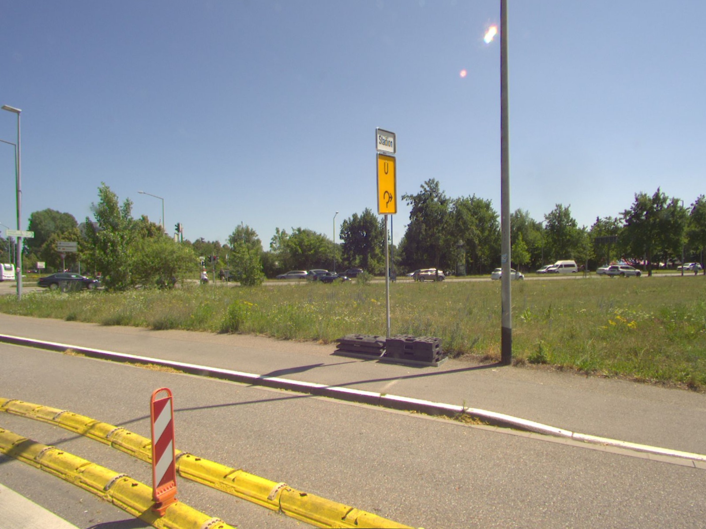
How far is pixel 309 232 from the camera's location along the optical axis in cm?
7323

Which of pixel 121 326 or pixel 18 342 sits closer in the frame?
pixel 18 342

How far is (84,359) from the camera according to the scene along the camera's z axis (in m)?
7.99

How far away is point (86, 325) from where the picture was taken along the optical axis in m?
11.8

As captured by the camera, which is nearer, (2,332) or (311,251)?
(2,332)

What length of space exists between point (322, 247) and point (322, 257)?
6185mm

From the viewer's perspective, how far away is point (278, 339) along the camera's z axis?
8924mm

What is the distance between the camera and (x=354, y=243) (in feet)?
227

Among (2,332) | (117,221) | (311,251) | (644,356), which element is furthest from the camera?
(311,251)

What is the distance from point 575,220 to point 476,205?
2102 cm

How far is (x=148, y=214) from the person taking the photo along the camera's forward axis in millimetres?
73596

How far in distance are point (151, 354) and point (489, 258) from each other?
77.2 meters

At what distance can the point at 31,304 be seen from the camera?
617 inches

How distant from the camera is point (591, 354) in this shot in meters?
6.64

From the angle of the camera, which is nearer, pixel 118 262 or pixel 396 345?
pixel 396 345

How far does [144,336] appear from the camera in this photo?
31.8 feet

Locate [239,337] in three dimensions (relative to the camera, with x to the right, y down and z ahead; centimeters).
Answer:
(-238, 149, 913)

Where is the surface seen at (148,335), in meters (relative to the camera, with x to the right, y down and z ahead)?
(-4.66, 1.56, 9.97)

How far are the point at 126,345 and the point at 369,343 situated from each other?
5.05m

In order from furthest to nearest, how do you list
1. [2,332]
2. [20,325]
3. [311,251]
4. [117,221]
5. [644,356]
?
[311,251] > [117,221] > [20,325] > [2,332] > [644,356]

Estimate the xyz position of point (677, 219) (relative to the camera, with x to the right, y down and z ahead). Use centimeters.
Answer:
(3840, -512, 5075)

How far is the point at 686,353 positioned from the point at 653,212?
56.2 metres

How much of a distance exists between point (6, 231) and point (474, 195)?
66.4 meters
